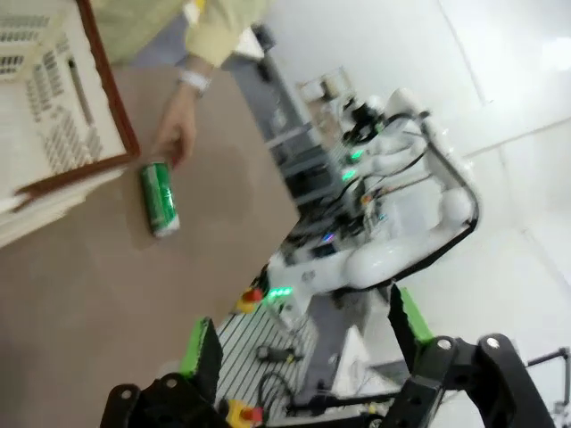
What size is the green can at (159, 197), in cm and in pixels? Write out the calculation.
Real size: about 13.5 cm
Endpoints: (152, 163), (167, 235)
Size in the image = sqrt((167 - 152)^2 + (235 - 163)^2) = 74 px
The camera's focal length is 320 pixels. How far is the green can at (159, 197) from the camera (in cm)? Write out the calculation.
Distance from the camera = focal length * real size / size in the image = 320 * 13.5 / 74 = 58.4 cm
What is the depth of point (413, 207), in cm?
282.4
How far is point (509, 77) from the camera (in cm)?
332.7
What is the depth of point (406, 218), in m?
2.829
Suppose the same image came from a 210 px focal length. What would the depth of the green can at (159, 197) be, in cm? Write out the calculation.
Distance from the camera = focal length * real size / size in the image = 210 * 13.5 / 74 = 38.3 cm
